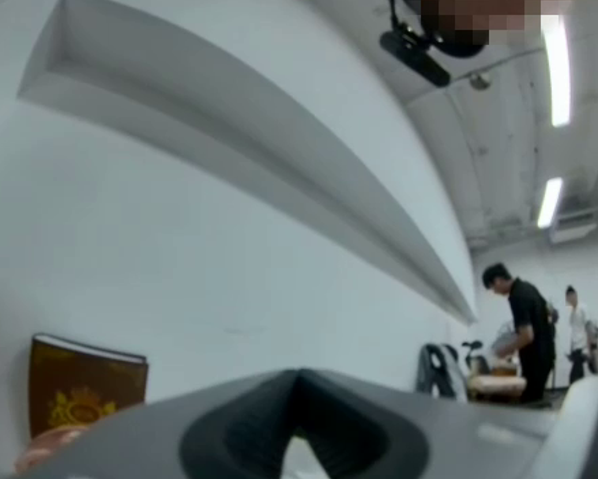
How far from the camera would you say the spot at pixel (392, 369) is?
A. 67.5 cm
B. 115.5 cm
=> A
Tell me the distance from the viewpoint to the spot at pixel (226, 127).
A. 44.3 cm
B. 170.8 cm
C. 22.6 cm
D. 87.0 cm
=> A
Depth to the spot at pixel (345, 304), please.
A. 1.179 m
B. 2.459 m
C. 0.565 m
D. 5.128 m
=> C
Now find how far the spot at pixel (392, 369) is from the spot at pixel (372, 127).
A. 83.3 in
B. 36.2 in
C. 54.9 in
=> B
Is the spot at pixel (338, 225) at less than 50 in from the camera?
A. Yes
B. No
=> A
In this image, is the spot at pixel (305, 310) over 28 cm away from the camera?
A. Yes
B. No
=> A
